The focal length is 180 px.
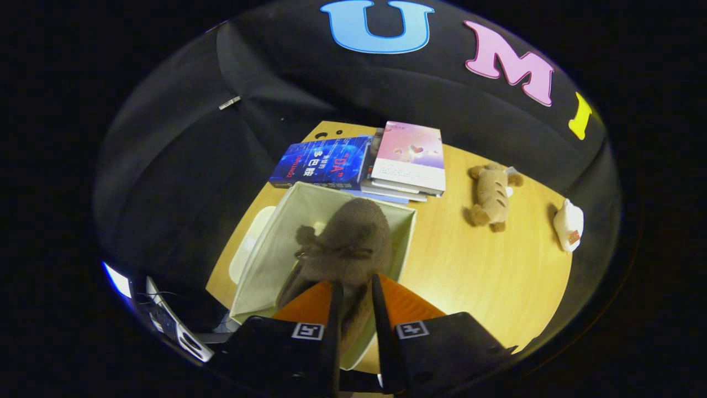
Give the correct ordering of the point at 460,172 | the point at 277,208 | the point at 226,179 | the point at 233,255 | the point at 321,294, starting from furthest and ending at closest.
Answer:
the point at 226,179 > the point at 460,172 > the point at 233,255 > the point at 277,208 > the point at 321,294

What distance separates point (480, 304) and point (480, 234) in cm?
20.3

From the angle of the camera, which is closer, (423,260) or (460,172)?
(423,260)

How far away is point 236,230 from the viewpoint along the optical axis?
0.464 meters

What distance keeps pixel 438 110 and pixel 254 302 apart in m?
0.751

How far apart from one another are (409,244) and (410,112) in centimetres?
55.6

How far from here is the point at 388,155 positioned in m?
0.406

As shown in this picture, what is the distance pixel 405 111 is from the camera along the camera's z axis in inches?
21.57

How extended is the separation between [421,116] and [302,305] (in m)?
0.674

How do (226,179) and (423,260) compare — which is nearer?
(423,260)

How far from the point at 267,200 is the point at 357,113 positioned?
1.645 ft

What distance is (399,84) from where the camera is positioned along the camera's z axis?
450 millimetres

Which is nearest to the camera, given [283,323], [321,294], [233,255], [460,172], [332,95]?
[283,323]

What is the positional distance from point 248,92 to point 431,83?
0.761 m

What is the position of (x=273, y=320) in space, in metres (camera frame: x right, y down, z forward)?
(-0.041, 0.063, 0.063)

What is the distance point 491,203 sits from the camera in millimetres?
358

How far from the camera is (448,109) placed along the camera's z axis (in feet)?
1.538

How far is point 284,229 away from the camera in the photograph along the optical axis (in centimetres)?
27.1

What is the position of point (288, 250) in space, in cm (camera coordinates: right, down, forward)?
(-12.6, 9.0, 29.8)

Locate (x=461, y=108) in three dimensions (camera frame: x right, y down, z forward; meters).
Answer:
(0.335, -0.368, 0.438)

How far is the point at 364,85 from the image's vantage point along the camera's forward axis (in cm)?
49.7

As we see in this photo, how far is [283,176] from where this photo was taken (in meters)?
0.445

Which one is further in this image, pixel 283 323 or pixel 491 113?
pixel 491 113
